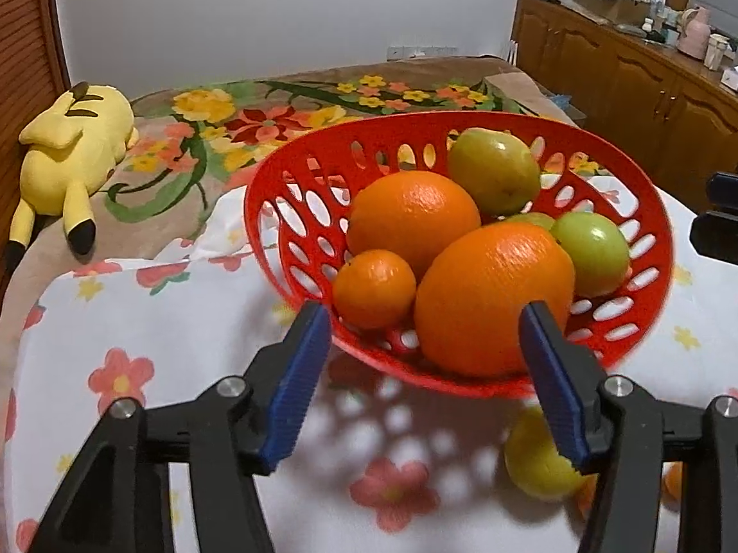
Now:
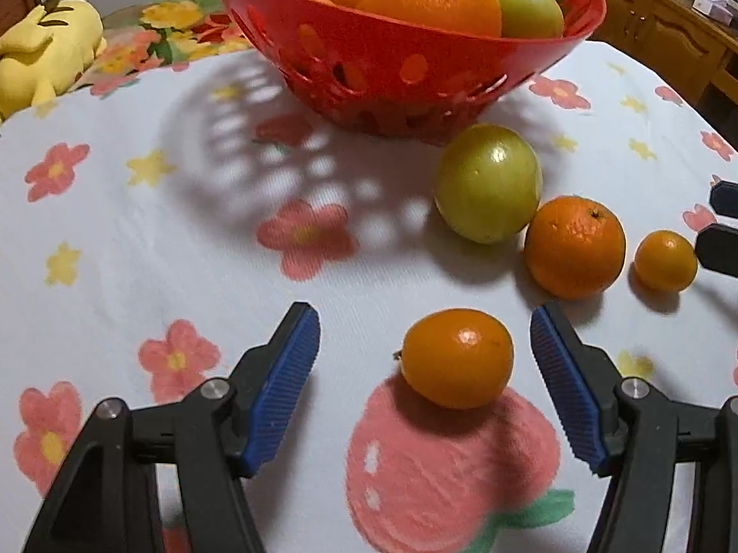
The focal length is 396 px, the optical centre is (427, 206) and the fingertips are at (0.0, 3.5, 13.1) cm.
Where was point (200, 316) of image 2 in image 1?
out of view
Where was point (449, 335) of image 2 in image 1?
out of view
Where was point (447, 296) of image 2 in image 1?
[514, 543]
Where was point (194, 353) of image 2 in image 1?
out of view
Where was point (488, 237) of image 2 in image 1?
[547, 496]
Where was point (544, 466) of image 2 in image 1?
out of view
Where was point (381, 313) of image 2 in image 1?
out of view
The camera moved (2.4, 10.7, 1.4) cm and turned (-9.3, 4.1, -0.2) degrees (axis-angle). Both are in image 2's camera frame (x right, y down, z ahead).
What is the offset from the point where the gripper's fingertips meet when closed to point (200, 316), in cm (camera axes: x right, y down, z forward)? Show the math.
Same point in image 1: out of view, so can't triangulate
Depth ≈ 13.4 cm
Right of the camera ≈ -9.1 cm
Down from the camera ≈ 4.4 cm
Offset = (right, down, depth) - fingertips = (-9.1, 4.4, 13.4) - (0.0, 3.5, 13.1) = (-9.1, 0.9, 0.3) cm
Would closing now pinch that exact spot? no
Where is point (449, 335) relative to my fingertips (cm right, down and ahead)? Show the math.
Same point in image 1: out of view, so can't triangulate
Depth ≈ 11.9 cm
Right of the camera = (x - centre x) × depth / focal length = (449 - 427) × 11.9 / 396 = 0.7 cm
Down from the camera = (y - centre y) × depth / focal length = (335 - 206) × 11.9 / 396 = 3.9 cm
Offset = (right, down, depth) - fingertips = (0.7, 3.9, 11.9) - (0.0, 3.5, 13.1) = (0.7, 0.4, -1.2) cm
Would closing now pinch that exact spot? yes
